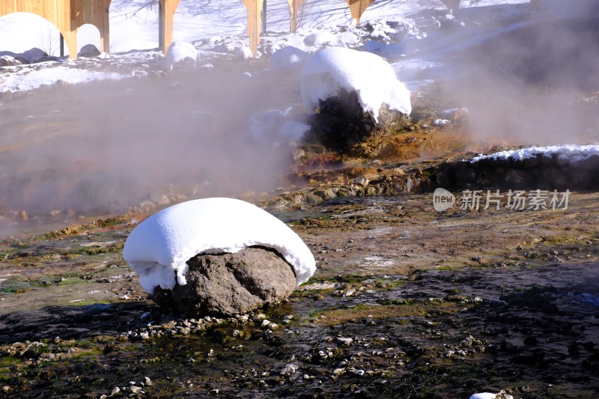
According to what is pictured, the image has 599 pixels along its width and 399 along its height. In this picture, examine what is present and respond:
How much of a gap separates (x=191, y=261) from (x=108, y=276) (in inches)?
202

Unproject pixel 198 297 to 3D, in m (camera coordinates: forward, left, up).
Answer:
(10.49, 0.82, -0.80)

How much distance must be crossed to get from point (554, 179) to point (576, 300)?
11.8 meters

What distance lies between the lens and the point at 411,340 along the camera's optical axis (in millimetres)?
9867

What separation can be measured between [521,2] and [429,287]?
161ft

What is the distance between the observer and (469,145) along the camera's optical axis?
29.0 m

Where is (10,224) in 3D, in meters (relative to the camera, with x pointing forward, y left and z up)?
(24.34, 5.46, -0.48)

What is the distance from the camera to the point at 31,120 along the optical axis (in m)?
37.8

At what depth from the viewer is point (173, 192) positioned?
1013 inches

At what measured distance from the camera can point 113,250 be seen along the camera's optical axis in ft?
61.7

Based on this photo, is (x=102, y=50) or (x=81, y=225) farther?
(x=102, y=50)

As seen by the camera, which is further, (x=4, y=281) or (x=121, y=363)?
(x=4, y=281)

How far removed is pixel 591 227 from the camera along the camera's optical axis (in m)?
17.0

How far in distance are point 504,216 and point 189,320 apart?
9633 millimetres

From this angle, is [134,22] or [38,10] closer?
[38,10]

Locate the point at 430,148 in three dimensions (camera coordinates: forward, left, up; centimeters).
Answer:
(2911, -295, 115)

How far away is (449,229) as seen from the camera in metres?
18.2

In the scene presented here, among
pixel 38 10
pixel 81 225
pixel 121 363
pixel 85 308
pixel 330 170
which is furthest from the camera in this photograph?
pixel 38 10

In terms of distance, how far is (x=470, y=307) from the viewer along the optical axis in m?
11.2

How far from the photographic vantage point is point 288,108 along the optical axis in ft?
113

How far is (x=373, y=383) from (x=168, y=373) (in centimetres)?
161

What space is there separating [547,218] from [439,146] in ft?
34.3

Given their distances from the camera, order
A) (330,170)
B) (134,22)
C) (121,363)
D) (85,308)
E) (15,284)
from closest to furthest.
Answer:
(121,363)
(85,308)
(15,284)
(330,170)
(134,22)
